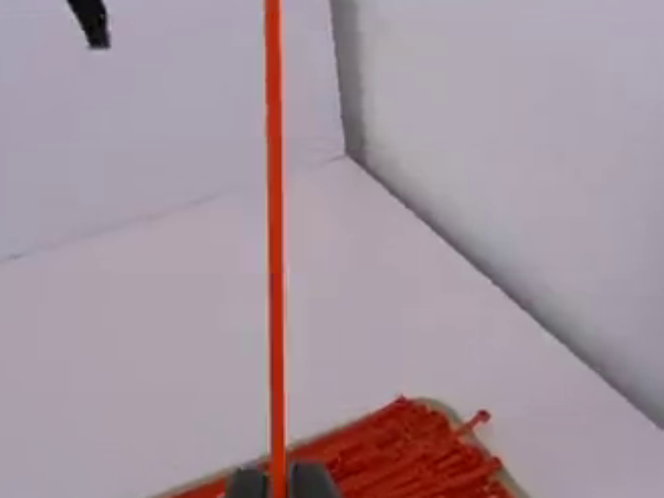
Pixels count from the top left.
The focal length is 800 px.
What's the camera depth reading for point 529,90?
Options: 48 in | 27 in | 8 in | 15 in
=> 27 in
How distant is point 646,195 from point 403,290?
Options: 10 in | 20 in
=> 10 in
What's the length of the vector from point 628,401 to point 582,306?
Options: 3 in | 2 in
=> 3 in
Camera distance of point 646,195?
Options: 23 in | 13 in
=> 23 in
